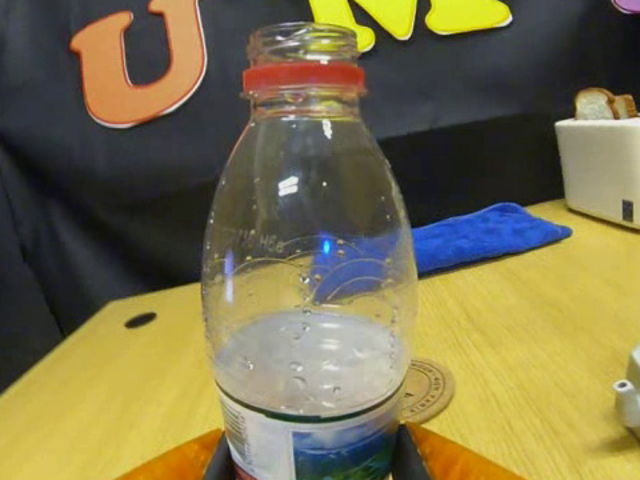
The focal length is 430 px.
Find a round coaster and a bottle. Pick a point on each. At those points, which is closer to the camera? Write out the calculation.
Round coaster: pixel (431, 383), depth ≈ 28.3 cm
Bottle: pixel (306, 240), depth ≈ 8.7 cm
Comparison: 8.7 < 28.3
Closer to the camera: bottle
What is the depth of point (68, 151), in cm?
67.8
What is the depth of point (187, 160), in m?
0.664
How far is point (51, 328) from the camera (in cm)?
75.3
